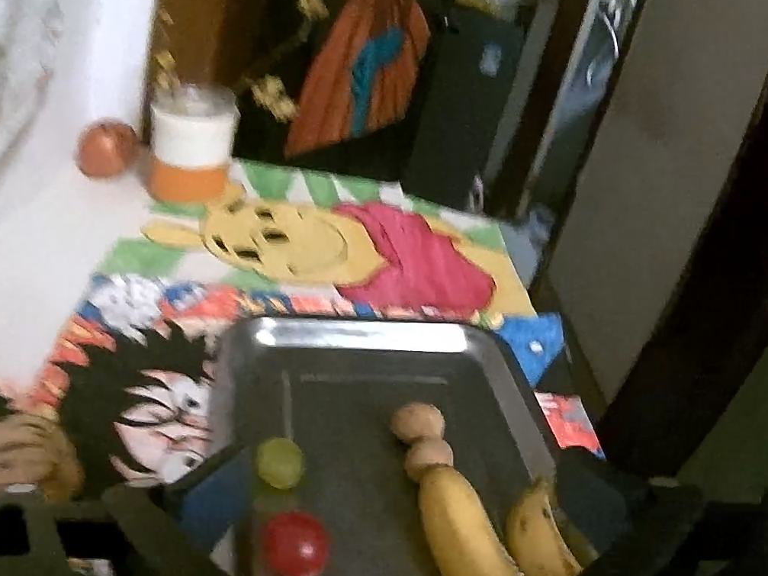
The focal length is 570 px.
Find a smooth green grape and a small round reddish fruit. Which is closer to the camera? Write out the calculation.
Smooth green grape: pixel (279, 463), depth ≈ 28.1 cm
Small round reddish fruit: pixel (107, 148), depth ≈ 50.4 cm
Compare the depths: 28.1 < 50.4
Answer: smooth green grape
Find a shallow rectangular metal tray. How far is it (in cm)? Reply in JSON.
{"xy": [368, 341], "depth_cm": 40.4}
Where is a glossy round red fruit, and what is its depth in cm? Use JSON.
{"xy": [296, 545], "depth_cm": 23.7}
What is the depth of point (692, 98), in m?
1.134
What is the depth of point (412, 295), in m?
0.495
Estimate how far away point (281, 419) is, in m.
0.329
